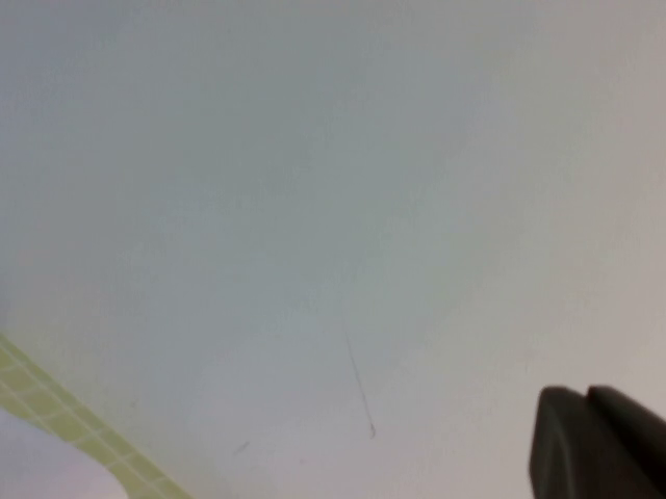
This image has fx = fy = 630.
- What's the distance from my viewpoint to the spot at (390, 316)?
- Approx. 21.9 inches.
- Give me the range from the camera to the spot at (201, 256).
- Approx. 22.6 inches.
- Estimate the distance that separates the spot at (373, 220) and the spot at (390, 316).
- Approx. 3.4 inches.
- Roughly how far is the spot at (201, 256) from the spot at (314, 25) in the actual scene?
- Approx. 8.7 inches.
